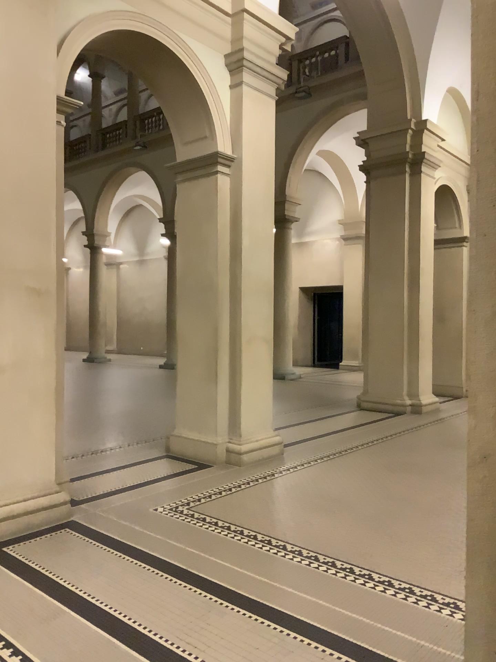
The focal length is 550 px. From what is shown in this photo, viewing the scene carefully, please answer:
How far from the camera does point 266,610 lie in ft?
9.21

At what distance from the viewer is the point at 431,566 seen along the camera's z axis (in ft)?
10.8

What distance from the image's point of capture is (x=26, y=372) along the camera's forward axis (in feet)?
12.9

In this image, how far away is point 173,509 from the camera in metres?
4.26

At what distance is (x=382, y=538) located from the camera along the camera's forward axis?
373cm

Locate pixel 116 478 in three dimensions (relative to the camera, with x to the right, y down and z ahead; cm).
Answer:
(-117, 139, 495)

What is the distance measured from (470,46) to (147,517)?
11.9ft

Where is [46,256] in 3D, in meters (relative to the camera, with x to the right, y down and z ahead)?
(-1.45, -0.49, 3.98)

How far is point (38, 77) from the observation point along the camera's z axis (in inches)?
157

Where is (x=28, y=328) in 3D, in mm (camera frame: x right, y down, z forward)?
(-1558, 33, 3926)

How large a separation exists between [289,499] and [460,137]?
3485 mm

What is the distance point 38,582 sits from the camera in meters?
3.11

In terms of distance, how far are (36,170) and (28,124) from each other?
1.07 feet

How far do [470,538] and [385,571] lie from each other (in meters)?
1.83

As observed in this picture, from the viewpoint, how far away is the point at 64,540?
12.0 ft

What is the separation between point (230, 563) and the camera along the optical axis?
334 centimetres
